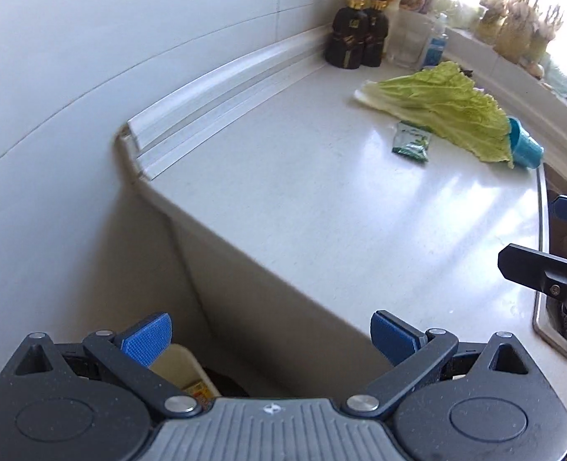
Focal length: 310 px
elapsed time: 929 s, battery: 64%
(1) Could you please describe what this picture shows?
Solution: A gripper with blue pads is held near a white countertop that has a leafy green vegetable, a small green packet, a blue cup and some dark bottles on it.
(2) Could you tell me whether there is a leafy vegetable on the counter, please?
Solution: Yes, there is a leafy vegetable on the counter.
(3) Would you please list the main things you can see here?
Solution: Countertop, leafy vegetable, green packet, blue cup, dark bottles, gripper
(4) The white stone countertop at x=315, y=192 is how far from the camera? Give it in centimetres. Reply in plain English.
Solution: Estimated at 28.2 centimeters.
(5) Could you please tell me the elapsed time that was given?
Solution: 929 s
